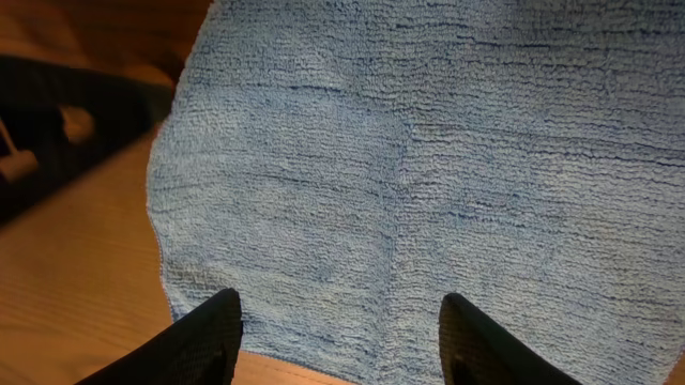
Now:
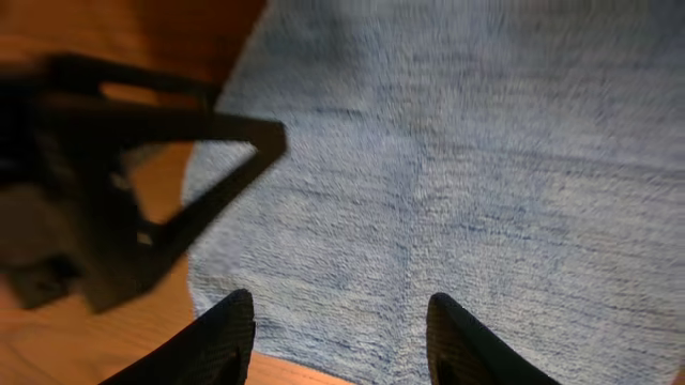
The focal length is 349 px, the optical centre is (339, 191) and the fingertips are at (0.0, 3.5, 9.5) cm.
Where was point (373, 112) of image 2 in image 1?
[352, 89]
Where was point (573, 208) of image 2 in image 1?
[570, 193]
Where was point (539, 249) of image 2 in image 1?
[534, 238]
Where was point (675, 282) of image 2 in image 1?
[677, 271]
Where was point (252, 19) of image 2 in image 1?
out of view
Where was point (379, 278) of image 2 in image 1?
[363, 270]
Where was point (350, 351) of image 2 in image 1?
[334, 346]
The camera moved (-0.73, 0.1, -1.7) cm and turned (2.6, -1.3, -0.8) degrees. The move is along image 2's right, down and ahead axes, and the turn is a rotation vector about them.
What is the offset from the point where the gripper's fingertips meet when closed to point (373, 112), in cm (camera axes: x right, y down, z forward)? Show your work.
Match in image 1: (352, 89)
Lens distortion: small
With the camera's turn undone = (352, 89) rotated by (-2.6, 1.3, 0.8) degrees = (361, 106)
Shift in x = 361 - 373 = -12 px
Pixels from centre = 361 - 339 = 22 px
Depth = (focal length * move right - pixels from centre * move ahead) / shift = (349 * (-0.73) - 22 * (-1.7)) / (-12) = (-254.77 - (-37.4)) / (-12) = -217.37 / (-12) = 18.1 cm
Right of the camera = (x - centre x) * depth / focal length = (373 - 339) * 18.1 / 349 = 1.8 cm
Down from the camera = (y - centre y) * depth / focal length = (112 - 191) * 18.1 / 349 = -4.1 cm
Offset = (right, down, depth) - fingertips = (1.8, -4.1, 18.1) - (0.0, 3.5, 9.5) = (1.8, -7.6, 8.6) cm
Would the fingertips close on that exact spot? no
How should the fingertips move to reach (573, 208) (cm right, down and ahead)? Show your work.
Match in image 1: (570, 193)
Lens distortion: small
With the camera's turn undone = (570, 193) rotated by (-2.6, 1.3, 0.8) degrees = (582, 212)
Shift in x = 582 - 573 = 9 px, too small to triangulate
Depth ~ 17.7 cm
Right of the camera = (x - centre x) * depth / focal length = (573 - 339) * 17.7 / 349 = 11.9 cm
Down from the camera = (y - centre y) * depth / focal length = (208 - 191) * 17.7 / 349 = 0.9 cm
Offset = (right, down, depth) - fingertips = (11.9, 0.9, 17.7) - (0.0, 3.5, 9.5) = (11.9, -2.6, 8.2) cm
Would the fingertips close on that exact spot? no
